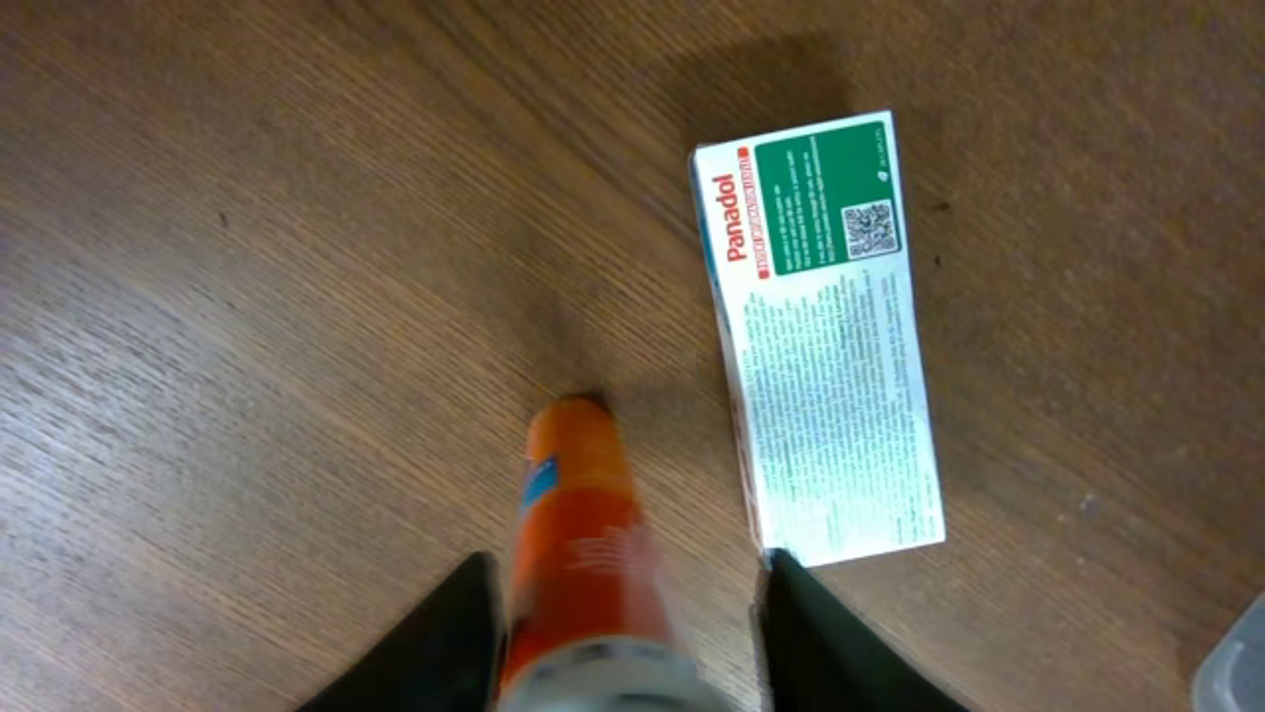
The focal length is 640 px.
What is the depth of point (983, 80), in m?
0.187
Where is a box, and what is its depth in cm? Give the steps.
Pixel: (797, 186)
Endpoints: (789, 128), (856, 556)
Span in the image = √((856 - 789)² + (556 - 128)²) = 433 px
Real span ≈ 11.9 cm
Depth = focal length × real span / span in the image = 640 × 11.9 / 433 = 17.6 cm
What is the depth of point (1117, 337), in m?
0.200
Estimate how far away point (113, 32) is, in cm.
18.1
